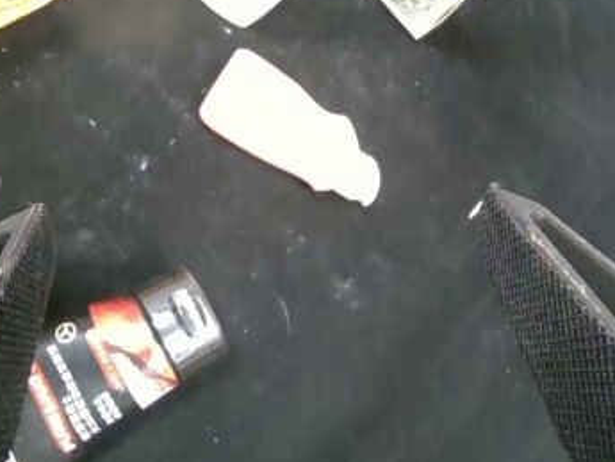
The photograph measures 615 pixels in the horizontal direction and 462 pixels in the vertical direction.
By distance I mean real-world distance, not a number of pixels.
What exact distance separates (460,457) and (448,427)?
18 millimetres

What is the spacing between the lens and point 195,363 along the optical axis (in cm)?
25.0

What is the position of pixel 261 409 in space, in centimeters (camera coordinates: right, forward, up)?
(-2.5, 29.8, -9.2)

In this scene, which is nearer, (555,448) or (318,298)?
(318,298)

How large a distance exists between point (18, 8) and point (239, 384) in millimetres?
241

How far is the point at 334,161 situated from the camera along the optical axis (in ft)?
1.15

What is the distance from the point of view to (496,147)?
1.473ft

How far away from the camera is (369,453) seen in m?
0.32

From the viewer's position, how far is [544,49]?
20.35 inches

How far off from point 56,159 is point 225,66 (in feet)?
0.41

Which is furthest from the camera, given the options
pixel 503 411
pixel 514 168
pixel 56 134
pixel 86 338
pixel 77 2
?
pixel 514 168

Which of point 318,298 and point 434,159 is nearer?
point 318,298

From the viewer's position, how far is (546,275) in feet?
0.35

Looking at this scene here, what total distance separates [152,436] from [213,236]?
0.11 m

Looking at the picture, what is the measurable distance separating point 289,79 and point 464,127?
13.9 centimetres

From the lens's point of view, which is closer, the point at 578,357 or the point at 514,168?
the point at 578,357

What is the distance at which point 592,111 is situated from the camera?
51.4 centimetres

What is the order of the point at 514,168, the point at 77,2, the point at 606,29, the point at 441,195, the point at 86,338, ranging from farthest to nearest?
1. the point at 606,29
2. the point at 514,168
3. the point at 441,195
4. the point at 77,2
5. the point at 86,338

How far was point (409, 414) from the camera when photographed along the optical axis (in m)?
0.34

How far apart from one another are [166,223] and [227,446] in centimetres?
12.0

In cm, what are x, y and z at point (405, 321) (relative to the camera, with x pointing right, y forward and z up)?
(5.7, 35.9, -5.5)

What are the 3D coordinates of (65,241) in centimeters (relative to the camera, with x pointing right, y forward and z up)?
(-12.4, 27.9, -0.5)

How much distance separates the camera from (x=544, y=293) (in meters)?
0.11
